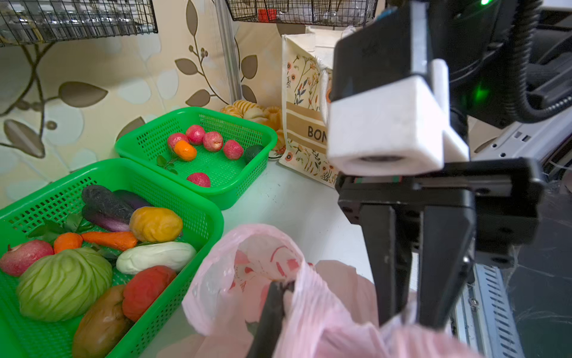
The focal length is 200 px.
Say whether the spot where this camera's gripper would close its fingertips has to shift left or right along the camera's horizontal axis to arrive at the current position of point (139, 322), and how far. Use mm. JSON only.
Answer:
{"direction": "left", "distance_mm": 171}

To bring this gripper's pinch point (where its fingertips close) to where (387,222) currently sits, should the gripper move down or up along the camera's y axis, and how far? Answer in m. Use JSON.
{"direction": "up", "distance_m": 0.027}

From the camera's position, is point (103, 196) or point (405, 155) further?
point (103, 196)

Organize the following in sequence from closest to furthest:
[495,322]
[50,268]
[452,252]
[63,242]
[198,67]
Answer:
[452,252], [50,268], [495,322], [63,242], [198,67]

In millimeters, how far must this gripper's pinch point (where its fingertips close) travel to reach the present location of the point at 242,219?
371

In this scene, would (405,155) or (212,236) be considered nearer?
(405,155)

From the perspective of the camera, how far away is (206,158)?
1.985 feet

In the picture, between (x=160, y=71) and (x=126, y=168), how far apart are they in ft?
0.959

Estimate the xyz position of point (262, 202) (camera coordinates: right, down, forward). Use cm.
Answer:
(-5.5, 5.5, 48.8)

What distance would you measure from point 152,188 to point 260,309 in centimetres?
41.0

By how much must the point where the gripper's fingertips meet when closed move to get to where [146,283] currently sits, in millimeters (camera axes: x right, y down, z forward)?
(-196, 88, 188)

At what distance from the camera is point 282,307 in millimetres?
78

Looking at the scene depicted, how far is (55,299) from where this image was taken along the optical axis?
260 millimetres

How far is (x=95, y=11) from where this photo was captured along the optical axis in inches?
11.92

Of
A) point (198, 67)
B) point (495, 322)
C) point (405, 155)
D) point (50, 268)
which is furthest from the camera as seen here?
point (198, 67)

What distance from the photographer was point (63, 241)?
0.366 metres

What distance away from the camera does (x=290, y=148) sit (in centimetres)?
56.5

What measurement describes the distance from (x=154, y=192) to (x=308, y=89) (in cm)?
39.0

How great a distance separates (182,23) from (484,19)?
2.380ft

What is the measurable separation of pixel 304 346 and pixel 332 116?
0.069 m

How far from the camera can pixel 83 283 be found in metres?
0.282

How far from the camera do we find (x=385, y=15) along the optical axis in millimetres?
64

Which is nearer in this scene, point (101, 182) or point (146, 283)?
point (146, 283)

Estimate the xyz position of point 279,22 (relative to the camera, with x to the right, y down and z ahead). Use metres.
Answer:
(-0.015, -0.381, 0.520)

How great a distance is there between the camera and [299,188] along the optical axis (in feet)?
1.715

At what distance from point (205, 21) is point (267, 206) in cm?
60.9

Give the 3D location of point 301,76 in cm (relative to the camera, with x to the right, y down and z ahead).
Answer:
(3.3, -20.4, 42.8)
